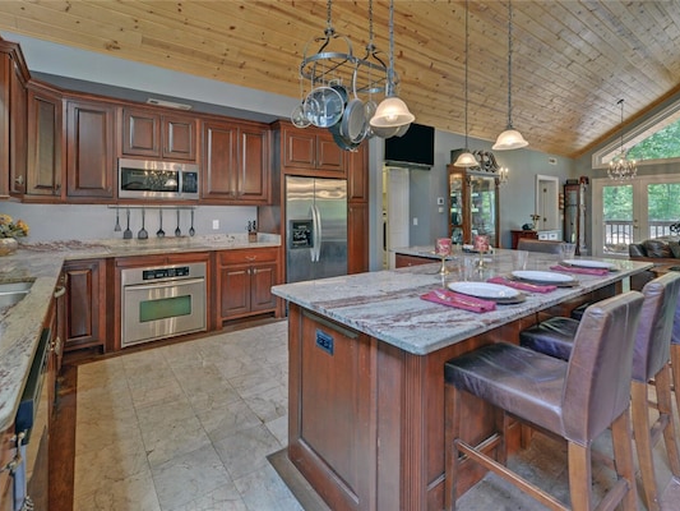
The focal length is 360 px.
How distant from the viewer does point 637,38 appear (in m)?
5.56

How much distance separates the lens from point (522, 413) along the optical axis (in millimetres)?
1274

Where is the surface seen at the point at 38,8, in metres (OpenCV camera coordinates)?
(-2.43, -1.99, 2.77)

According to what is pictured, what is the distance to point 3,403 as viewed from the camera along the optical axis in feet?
2.24

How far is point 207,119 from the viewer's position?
3.82m

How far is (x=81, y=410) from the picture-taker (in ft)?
7.37

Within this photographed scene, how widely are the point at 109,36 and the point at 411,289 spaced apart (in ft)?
11.5

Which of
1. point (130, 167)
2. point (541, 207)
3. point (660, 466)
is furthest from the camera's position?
point (541, 207)

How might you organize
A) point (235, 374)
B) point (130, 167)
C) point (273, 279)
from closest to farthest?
point (235, 374) < point (130, 167) < point (273, 279)

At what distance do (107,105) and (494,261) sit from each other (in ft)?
12.0

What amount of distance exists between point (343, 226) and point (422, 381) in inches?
141

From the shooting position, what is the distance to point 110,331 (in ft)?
10.4

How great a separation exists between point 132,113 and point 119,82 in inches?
13.7

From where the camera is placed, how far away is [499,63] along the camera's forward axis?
17.0 ft

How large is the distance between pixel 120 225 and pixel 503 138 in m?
3.79

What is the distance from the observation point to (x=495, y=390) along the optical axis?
131cm

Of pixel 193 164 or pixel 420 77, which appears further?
pixel 420 77

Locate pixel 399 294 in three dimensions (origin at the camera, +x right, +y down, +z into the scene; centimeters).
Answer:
(27, 18, 169)

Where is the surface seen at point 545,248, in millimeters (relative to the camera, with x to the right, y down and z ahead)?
(2000, -68, 3711)

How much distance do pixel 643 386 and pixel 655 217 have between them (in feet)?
30.1

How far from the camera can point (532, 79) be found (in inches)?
228

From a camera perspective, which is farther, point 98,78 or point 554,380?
point 98,78

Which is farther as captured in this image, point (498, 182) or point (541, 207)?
point (541, 207)
